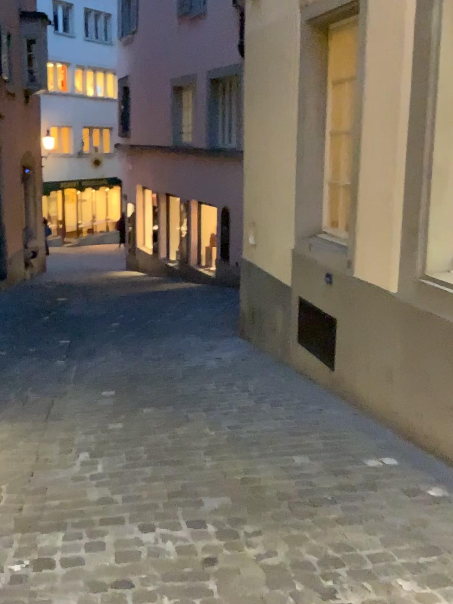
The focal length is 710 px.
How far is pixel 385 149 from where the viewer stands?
14.2 ft

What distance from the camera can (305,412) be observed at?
475 centimetres

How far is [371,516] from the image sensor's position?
3.13 metres

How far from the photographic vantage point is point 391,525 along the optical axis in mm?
3026

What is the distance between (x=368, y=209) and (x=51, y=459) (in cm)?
247

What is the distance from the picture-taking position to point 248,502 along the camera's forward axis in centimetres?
329

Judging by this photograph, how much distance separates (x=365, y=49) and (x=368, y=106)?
14.6 inches

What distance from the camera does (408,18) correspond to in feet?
12.9

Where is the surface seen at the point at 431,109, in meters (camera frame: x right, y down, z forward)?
(1.13, -1.06, 3.92)

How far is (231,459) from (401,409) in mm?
1088

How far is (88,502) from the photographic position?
3270mm

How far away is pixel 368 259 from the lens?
463 centimetres

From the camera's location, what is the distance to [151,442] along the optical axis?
13.6ft

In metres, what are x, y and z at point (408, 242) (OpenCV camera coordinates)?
(1.05, -0.35, 4.17)

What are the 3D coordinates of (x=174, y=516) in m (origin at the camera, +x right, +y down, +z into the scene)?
(-0.23, 0.93, 3.15)
